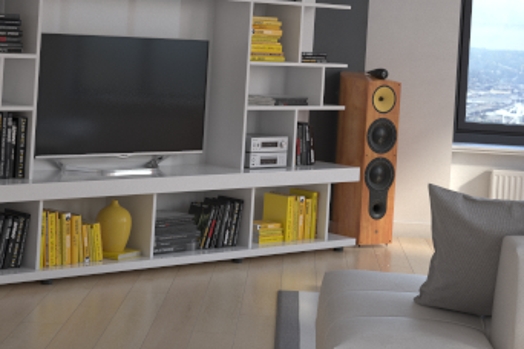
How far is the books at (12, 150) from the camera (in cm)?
660.1
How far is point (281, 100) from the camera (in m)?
7.897
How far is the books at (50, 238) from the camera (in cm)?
667.1
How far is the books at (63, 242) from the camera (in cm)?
669.1
